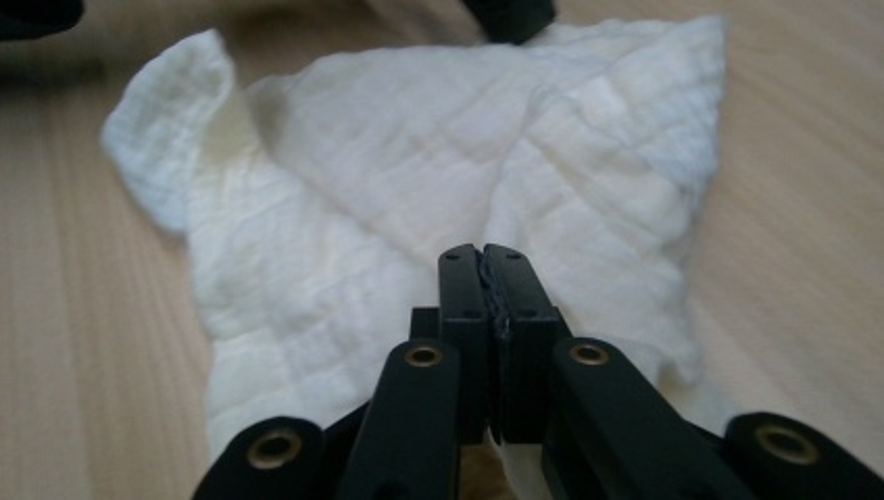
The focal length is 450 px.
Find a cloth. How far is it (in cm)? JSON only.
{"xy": [403, 153], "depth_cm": 16.7}
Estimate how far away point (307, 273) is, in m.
0.12
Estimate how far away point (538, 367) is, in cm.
7.5
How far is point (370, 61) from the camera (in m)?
0.18
